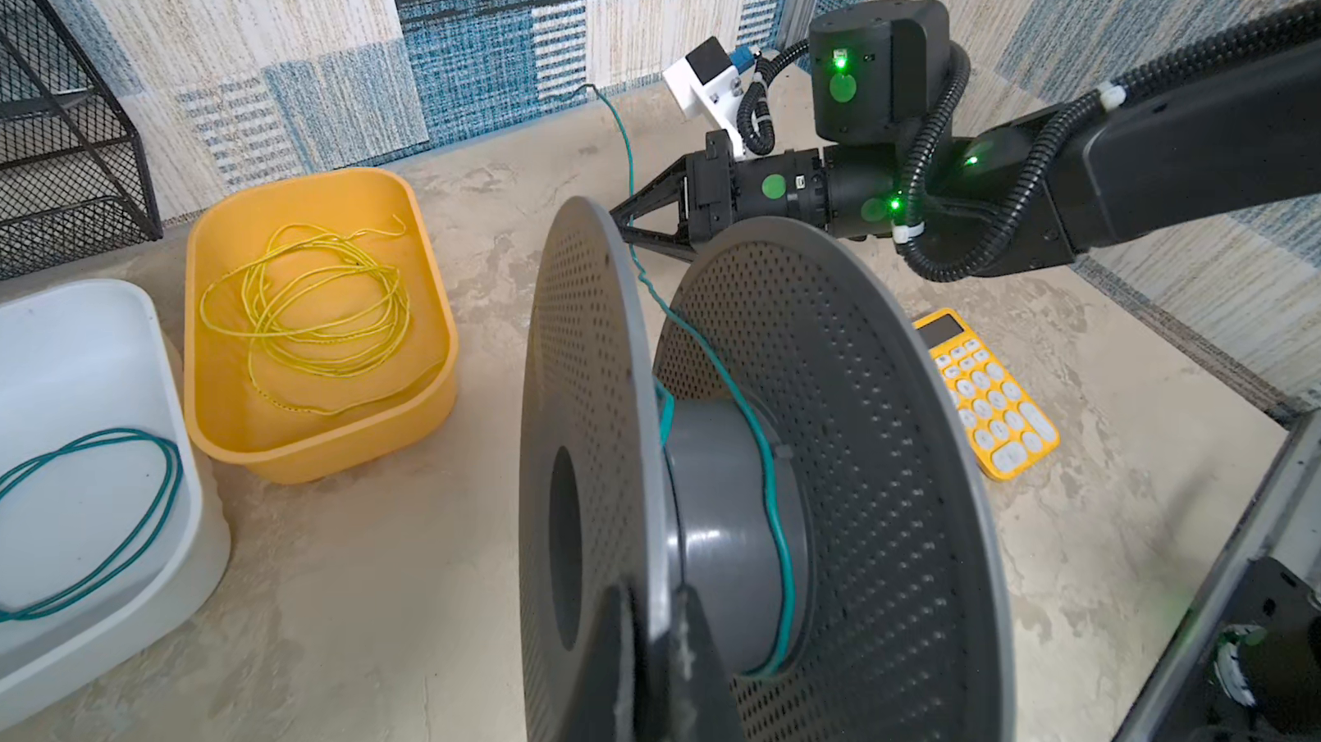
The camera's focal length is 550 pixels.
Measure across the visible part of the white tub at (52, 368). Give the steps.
Physical size ≈ 24.8 cm
Opposite edges: (66, 284), (66, 694)
Apparent size = 694 − 284 = 410 px
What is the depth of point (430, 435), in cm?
41.7
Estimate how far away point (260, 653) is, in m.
0.327
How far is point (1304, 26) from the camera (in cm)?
21.3
